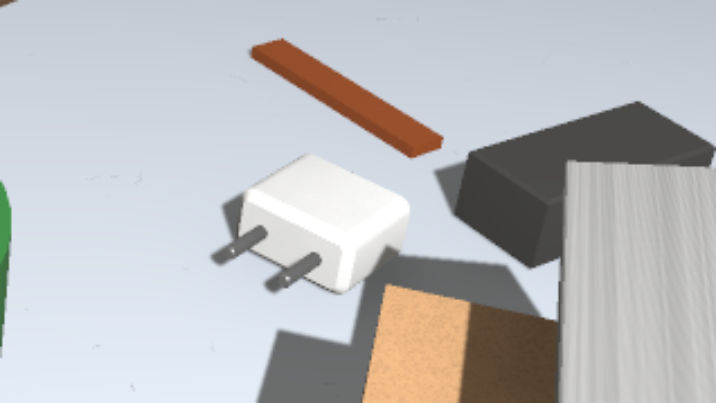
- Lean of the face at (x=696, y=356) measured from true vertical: 79°
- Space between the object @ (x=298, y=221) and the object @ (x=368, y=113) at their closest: 54 millimeters
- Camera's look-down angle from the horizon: 30°
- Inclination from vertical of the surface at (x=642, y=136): 90°
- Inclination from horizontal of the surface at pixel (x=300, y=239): 88°
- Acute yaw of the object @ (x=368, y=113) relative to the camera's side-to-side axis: 45°
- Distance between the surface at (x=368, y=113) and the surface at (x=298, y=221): 104 millimeters
